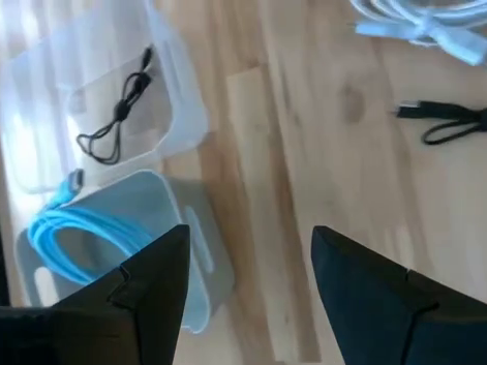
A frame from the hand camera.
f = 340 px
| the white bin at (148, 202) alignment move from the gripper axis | 88mm left, 80mm down |
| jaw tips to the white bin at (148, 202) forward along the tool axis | 236mm |
